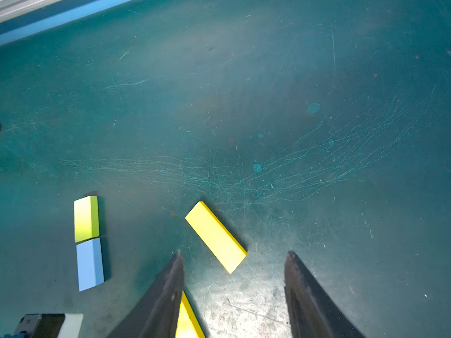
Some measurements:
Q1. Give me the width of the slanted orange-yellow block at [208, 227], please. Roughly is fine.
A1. 3 centimetres

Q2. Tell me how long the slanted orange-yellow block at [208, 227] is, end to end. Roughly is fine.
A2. 9 centimetres

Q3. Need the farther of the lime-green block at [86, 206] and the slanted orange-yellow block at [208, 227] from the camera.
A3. The lime-green block

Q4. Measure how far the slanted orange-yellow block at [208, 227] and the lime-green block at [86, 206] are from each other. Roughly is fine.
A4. 20 centimetres

